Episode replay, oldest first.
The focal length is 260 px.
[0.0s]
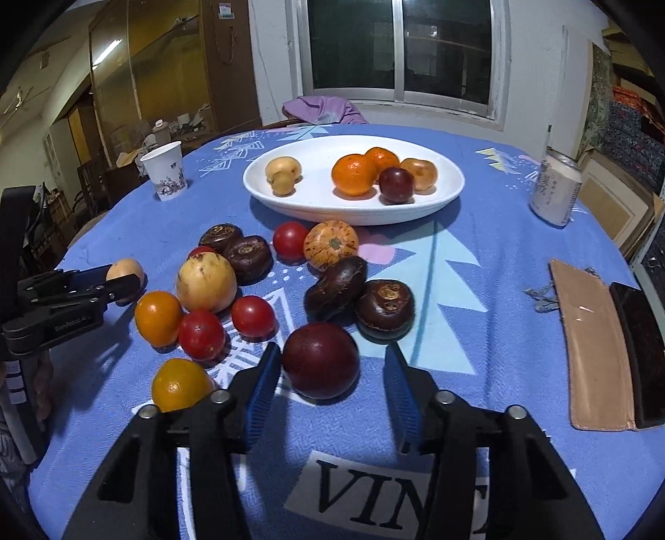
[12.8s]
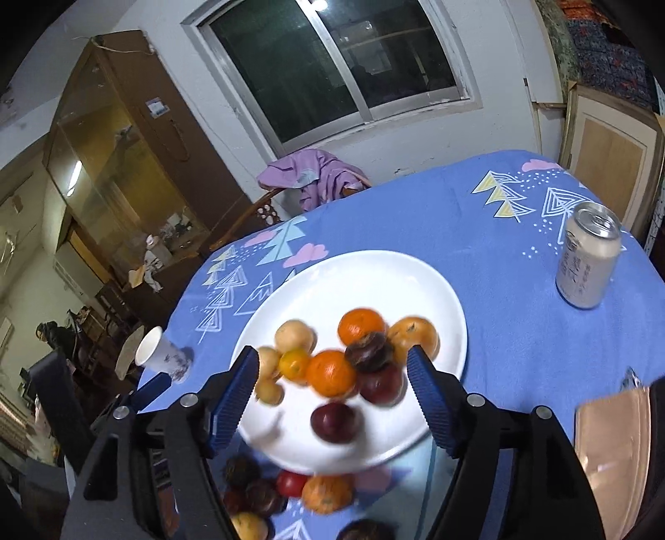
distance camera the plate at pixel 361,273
12.4 inches.

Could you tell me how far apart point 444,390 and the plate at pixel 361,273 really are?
9.4 inches.

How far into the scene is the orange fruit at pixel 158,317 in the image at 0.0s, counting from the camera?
5.4 inches.

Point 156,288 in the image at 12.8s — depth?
48.6 inches.

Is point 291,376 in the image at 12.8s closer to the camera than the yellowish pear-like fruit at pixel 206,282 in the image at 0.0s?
No.

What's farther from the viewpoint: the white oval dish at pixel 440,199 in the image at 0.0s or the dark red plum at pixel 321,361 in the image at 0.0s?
The white oval dish.

